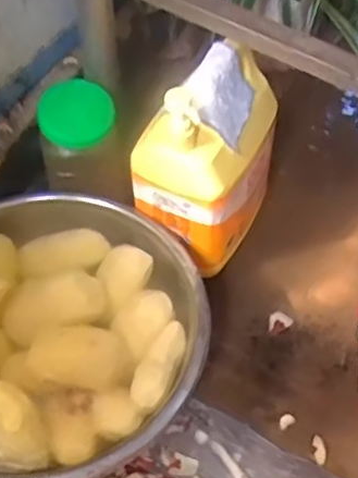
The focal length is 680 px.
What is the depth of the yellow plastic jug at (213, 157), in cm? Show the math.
Edges: (252, 52), (153, 219)
Actual size ~ 24.4 cm
Size in pixels = sqrt((252 - 153)**2 + (219 - 52)**2) = 194 px
Depth = focal length * actual size / size in pixels = 680 * 24.4 / 194 = 85.5 cm
